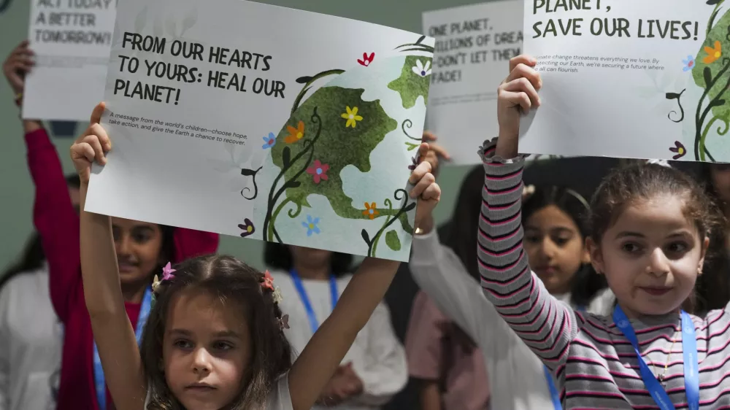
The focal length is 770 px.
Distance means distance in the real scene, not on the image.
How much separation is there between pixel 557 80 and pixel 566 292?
1.09m

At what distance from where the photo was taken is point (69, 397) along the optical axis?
2.26m

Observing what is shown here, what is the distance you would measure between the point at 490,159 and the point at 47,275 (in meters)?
1.89

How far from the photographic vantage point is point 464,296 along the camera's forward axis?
2535 millimetres

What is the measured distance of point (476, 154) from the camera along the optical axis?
244 cm

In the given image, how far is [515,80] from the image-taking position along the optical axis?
5.10 feet

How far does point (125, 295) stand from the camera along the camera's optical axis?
2.24 m

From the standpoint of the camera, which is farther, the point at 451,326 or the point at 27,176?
the point at 27,176

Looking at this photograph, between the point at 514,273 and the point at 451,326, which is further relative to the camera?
the point at 451,326

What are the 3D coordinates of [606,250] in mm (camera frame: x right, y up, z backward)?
(534, -101, -1698)

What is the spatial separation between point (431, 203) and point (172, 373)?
624 mm

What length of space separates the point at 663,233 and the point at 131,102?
1142mm

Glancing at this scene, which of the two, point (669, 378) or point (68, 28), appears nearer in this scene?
point (669, 378)

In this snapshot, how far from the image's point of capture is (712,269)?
2465mm

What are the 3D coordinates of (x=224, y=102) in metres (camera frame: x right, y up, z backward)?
(-0.29, 0.21, -1.57)

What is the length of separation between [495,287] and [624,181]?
42cm

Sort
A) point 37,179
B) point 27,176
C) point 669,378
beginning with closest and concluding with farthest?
point 669,378 → point 37,179 → point 27,176

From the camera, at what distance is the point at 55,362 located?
8.46 feet

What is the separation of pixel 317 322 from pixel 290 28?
134cm

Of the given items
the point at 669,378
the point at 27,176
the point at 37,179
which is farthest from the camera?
the point at 27,176

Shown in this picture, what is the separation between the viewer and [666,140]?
156 centimetres

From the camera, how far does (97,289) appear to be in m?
1.53

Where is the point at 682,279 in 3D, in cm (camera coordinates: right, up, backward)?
(66, -16, -161)
